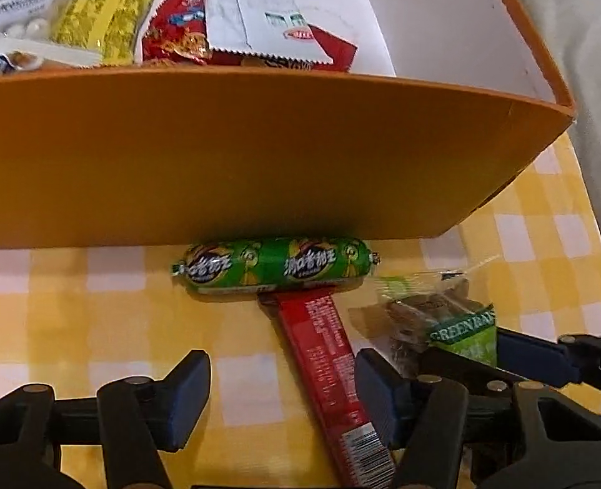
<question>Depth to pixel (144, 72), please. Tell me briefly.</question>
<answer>Pixel (144, 72) sits about 10.7 cm away.</answer>
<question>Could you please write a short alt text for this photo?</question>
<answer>Packaged items lie on a yellow and white checked cloth beside an orange box, with dark gripper fingers in front.</answer>
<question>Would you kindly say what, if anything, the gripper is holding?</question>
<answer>Nothing that I can see.</answer>
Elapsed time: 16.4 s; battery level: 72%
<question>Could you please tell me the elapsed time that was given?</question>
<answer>16.4 s</answer>
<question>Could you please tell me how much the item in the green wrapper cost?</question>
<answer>Sorry, the photo can't show that.</answer>
